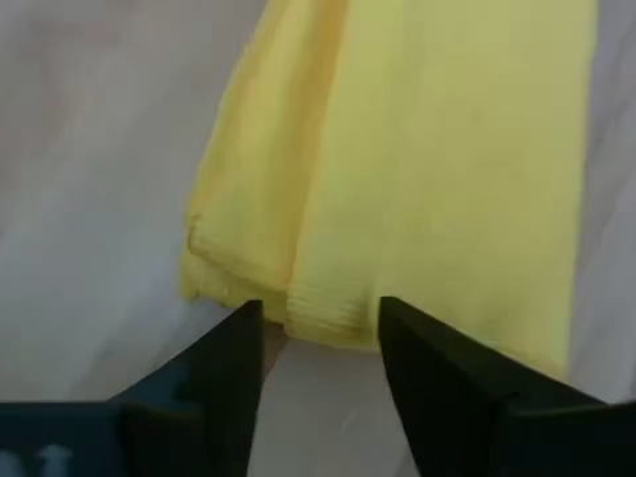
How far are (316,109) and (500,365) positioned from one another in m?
0.085

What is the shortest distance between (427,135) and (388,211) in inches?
1.18

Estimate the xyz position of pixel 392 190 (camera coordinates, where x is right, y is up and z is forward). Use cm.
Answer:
(2.1, 1.4, 12.5)

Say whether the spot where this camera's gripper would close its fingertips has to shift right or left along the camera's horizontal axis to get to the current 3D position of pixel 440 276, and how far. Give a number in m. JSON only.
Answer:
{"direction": "right", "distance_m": 0.033}

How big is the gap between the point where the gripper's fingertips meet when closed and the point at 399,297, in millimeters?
22

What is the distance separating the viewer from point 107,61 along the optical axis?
0.130m

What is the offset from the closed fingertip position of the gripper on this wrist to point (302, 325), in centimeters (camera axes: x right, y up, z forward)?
(-0.4, -0.3, 0.4)

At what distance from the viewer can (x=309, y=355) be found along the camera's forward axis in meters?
0.121

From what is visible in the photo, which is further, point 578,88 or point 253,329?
point 578,88

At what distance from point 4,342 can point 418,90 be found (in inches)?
5.57

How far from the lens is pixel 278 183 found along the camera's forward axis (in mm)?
113

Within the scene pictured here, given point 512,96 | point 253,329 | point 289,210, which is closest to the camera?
point 253,329

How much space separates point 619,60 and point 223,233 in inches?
5.86

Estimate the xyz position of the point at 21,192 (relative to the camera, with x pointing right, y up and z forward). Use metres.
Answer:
(-0.087, 0.013, 0.118)

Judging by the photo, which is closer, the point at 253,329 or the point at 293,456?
the point at 253,329

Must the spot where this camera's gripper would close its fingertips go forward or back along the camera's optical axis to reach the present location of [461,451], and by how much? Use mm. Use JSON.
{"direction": "back", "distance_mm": 41}

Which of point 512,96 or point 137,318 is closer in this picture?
point 137,318

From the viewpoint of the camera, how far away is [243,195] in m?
0.109

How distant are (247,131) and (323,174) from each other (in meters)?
0.024

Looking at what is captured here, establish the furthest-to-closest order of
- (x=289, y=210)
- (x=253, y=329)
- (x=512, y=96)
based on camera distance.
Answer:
1. (x=512, y=96)
2. (x=289, y=210)
3. (x=253, y=329)

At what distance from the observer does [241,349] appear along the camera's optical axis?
7.6cm

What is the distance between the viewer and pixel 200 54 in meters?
0.135

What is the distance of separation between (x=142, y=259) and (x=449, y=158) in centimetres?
9.7

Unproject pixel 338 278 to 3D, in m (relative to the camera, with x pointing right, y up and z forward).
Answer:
(0.005, -0.011, 0.114)

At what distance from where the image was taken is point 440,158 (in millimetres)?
134

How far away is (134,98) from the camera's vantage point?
12.9 centimetres

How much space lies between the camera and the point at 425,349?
7.9 centimetres
